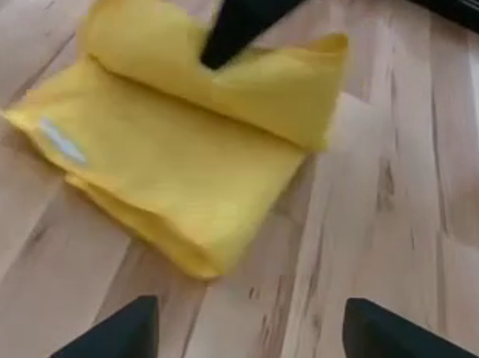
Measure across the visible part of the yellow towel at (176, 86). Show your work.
Real size: about 15.3 cm
Opposite edges: (87, 17), (292, 175)
Apparent size = sqrt((292 - 87)^2 + (175 - 17)^2) = 259 px
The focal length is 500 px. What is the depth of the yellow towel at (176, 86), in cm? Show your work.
Distance = focal length * real size / apparent size = 500 * 15.3 / 259 = 29.5 cm
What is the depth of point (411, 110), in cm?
40.2
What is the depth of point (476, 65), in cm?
48.3
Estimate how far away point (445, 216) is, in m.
0.34
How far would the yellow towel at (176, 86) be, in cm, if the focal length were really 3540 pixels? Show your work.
Distance = focal length * real size / apparent size = 3540 * 15.3 / 259 = 209.1 cm
